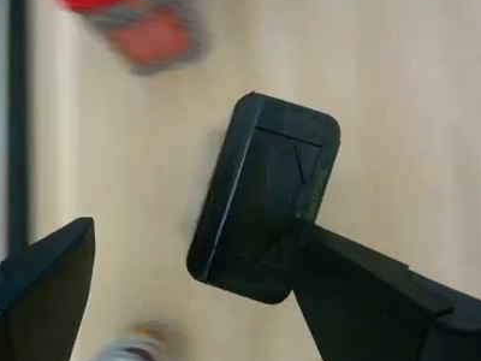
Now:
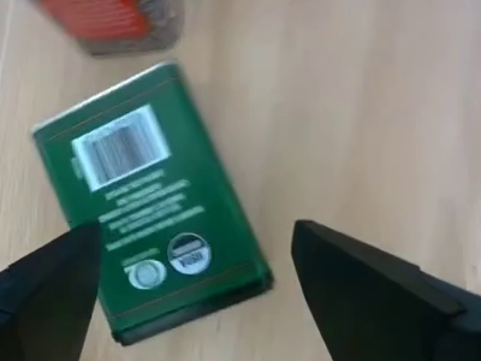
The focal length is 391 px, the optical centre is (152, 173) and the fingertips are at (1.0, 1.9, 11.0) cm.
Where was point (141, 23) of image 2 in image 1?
[182, 41]
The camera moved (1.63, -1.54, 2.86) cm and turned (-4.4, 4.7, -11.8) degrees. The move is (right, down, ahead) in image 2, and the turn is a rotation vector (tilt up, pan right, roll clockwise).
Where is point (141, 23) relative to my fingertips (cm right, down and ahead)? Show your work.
In image 1: (182, 41)
Lens distortion: small
Corrected for the turn = (182, 41) rotated by (4.4, -4.7, 11.8) degrees = (181, 14)
Disparity in x = 181 - 141 = 40 px
Pixels from centre = 181 - 152 = 29 px
Depth = (focal length * move right - pixels from centre * move ahead) / disparity = (391 * 1.63 - 29 * 2.86) / 40 = (637.33 - 82.94) / 40 = 554.39 / 40 = 13.9 cm
Right of the camera = (x - centre x) * depth / focal length = (141 - 152) * 13.9 / 391 = -0.4 cm
Down from the camera = (y - centre y) * depth / focal length = (23 - 173) * 13.9 / 391 = -5.3 cm
Offset = (right, down, depth) - fingertips = (-0.4, -5.3, 13.9) - (1.0, 1.9, 11.0) = (-1.4, -7.2, 2.9) cm
Between the fingers? no
